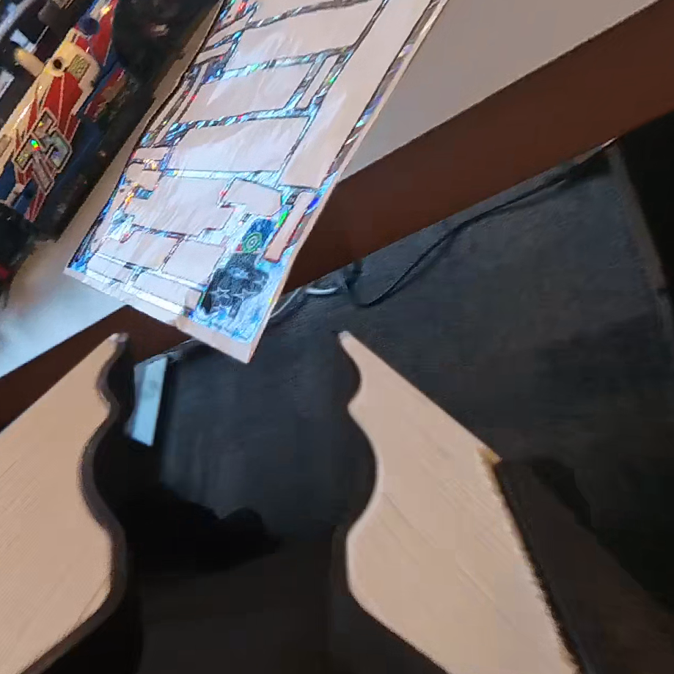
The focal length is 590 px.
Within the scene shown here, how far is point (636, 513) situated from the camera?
2.405ft

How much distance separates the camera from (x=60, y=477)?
8.3 centimetres

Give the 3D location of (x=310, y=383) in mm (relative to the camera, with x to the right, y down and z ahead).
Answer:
(-60, 97, 1129)

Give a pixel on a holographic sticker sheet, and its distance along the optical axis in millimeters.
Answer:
[295, 92], 231 millimeters

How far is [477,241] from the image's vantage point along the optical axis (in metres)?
1.093

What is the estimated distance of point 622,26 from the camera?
156 millimetres

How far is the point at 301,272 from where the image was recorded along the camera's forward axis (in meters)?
0.217

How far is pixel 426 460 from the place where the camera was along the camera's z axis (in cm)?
9.7

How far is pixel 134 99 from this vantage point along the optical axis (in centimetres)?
32.4

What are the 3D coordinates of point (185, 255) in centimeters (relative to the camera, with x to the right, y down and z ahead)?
(-5.9, -2.9, 22.0)

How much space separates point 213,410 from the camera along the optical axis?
1.252 m
